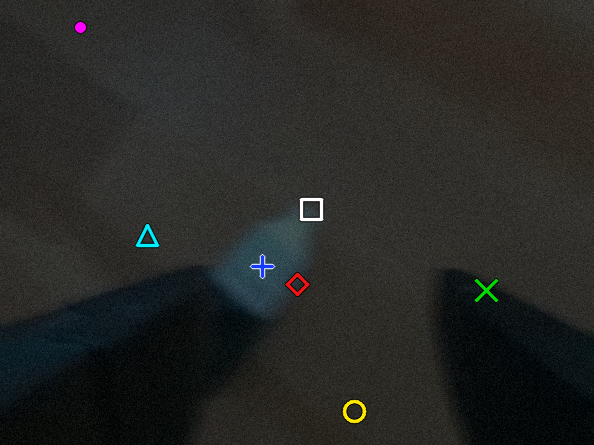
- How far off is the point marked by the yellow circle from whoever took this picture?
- 15.8 centimeters
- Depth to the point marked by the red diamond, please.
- 16.5 centimeters
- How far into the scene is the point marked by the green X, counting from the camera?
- 9.7 centimeters
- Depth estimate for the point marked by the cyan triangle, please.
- 17.4 centimeters
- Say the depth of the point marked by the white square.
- 16.7 centimeters
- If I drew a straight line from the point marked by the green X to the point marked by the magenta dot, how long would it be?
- 14.4 centimeters
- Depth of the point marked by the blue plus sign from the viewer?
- 16.3 centimeters
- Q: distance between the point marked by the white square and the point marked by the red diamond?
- 1.9 centimeters
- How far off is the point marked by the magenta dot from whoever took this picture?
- 18.7 centimeters
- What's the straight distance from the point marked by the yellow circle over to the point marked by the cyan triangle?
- 6.8 centimeters
